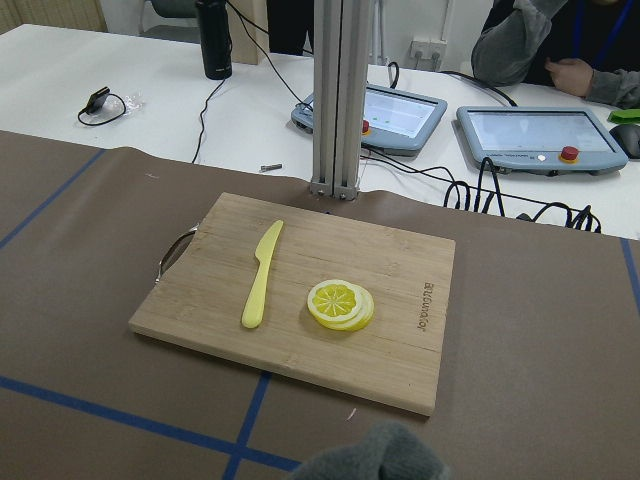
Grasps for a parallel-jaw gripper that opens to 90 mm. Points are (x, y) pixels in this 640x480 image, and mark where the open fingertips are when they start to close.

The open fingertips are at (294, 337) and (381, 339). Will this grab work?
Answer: No

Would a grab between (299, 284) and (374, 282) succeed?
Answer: No

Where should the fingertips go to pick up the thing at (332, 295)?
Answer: [[299, 307], [381, 314]]

